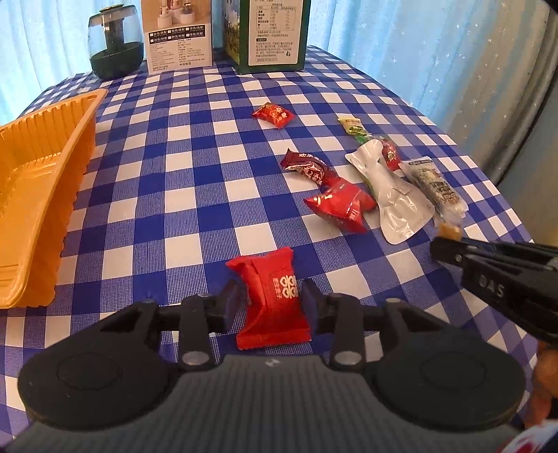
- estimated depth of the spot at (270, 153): 0.27 m
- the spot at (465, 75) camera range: 0.69 m
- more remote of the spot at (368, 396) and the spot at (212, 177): the spot at (212, 177)
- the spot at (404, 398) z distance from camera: 0.04 m
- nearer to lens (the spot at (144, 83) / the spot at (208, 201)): the spot at (208, 201)
